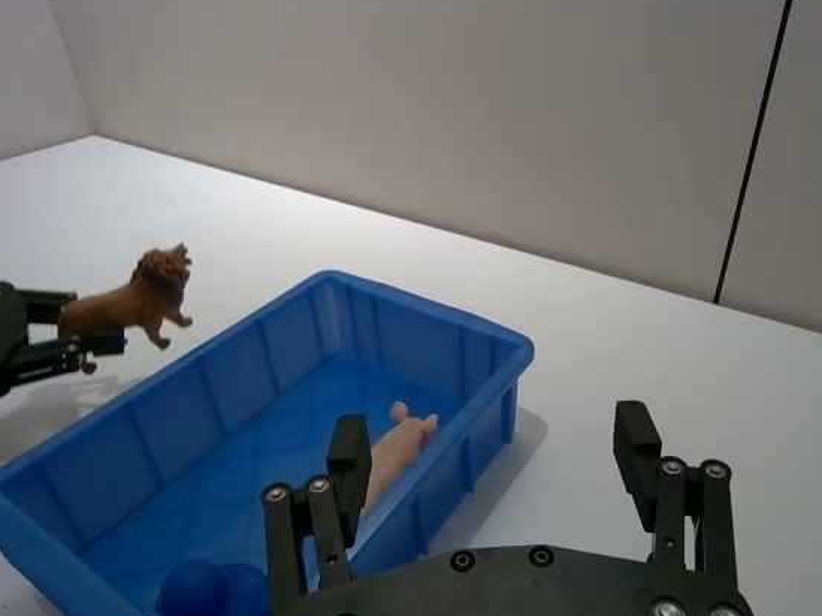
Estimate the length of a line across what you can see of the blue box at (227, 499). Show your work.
True size: about 25.4 cm
Endpoints: (55, 605), (509, 328)
Size in pixels = sqrt((509 - 55)^2 + (605 - 328)^2) = 532 px
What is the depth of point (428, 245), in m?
0.617
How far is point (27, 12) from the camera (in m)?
0.792
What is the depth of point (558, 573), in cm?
10.7
